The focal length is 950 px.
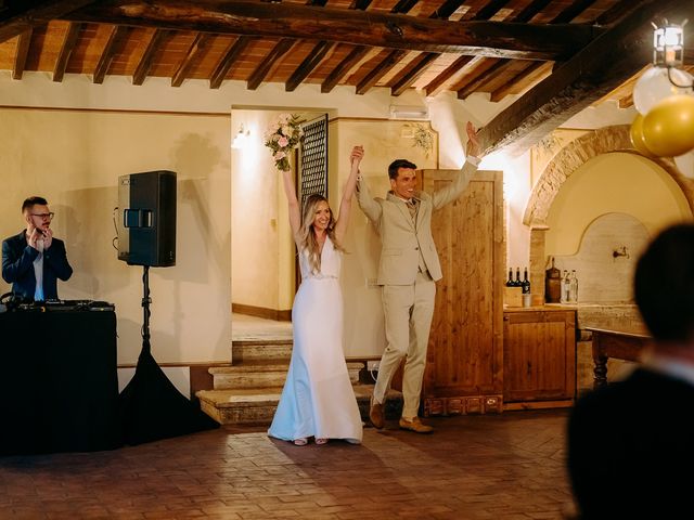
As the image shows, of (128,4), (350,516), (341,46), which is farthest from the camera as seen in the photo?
(341,46)

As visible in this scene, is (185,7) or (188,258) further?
(188,258)

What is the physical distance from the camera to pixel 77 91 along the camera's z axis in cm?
757

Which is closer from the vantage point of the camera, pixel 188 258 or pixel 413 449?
pixel 413 449

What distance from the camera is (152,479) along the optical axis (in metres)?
5.67

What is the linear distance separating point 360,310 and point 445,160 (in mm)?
1509

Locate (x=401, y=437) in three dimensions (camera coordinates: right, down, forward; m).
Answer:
(0.40, 1.28, 6.87)

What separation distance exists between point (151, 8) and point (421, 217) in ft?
8.27

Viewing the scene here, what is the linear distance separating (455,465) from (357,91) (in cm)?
349

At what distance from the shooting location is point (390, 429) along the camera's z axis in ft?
23.5

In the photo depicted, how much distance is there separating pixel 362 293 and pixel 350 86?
1.78 metres

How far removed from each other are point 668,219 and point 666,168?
1.75ft

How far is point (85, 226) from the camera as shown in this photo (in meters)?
7.62

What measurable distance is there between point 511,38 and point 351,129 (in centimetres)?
196

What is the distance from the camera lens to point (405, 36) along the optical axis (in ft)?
20.9

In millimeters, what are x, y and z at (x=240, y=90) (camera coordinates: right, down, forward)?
(-887, -1410, 7895)

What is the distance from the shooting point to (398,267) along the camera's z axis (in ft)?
23.1

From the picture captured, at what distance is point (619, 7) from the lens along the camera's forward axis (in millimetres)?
6586

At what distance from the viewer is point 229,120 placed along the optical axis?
7.91 m

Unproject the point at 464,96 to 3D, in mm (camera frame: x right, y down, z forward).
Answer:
(1033, -1433, 8344)

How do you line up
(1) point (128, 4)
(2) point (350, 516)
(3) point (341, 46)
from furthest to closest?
(3) point (341, 46) > (1) point (128, 4) > (2) point (350, 516)

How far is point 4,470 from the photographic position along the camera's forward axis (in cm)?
589

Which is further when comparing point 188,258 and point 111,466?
point 188,258
